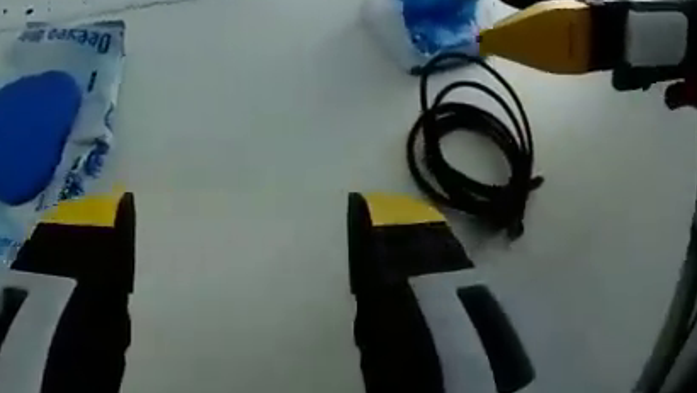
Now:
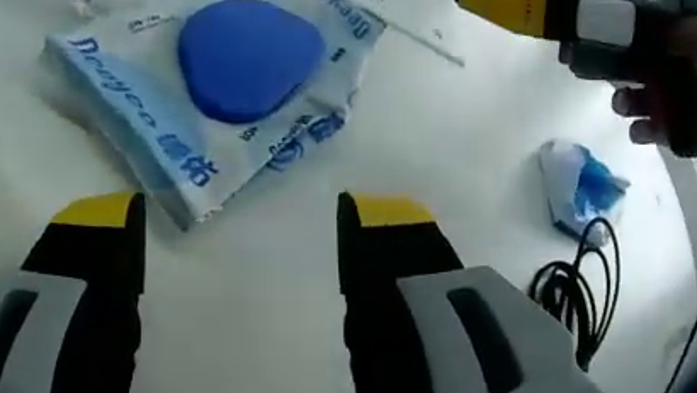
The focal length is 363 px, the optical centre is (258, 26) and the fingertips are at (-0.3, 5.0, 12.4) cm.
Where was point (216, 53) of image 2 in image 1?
out of view
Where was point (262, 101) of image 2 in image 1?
[45, 167]
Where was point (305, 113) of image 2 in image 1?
[76, 156]
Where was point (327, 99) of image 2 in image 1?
[89, 133]
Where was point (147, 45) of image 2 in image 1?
out of view
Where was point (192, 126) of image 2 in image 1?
[7, 220]
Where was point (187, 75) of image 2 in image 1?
out of view
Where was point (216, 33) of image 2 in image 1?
out of view
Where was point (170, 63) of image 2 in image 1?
out of view
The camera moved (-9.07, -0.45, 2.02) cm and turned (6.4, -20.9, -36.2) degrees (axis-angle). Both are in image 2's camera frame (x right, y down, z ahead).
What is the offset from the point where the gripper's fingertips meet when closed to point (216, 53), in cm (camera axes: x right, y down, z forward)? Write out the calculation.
In image 1: out of view, so can't triangulate
Depth: about 19.8 cm
Right of the camera = (x - centre x) * depth / focal length = (216 - 258) * 19.8 / 363 = -2.3 cm
Down from the camera = (y - centre y) * depth / focal length = (53 - 26) * 19.8 / 363 = 1.5 cm
From the fingertips = (right, down, depth) - fingertips = (-2.3, 1.5, 19.8) - (-0.3, 5.0, 12.4) = (-2.0, -3.5, 7.4) cm
Between the fingers? no
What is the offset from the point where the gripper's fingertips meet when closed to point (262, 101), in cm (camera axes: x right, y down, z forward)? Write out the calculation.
In image 1: (45, 167)
Lens distortion: too large to triangulate
Depth: about 18.4 cm
Right of the camera = (x - centre x) * depth / focal length = (262 - 258) * 18.4 / 363 = 0.2 cm
Down from the camera = (y - centre y) * depth / focal length = (101 - 26) * 18.4 / 363 = 3.8 cm
From the fingertips = (right, down, depth) - fingertips = (0.2, 3.8, 18.4) - (-0.3, 5.0, 12.4) = (0.5, -1.2, 6.0) cm
Between the fingers? no
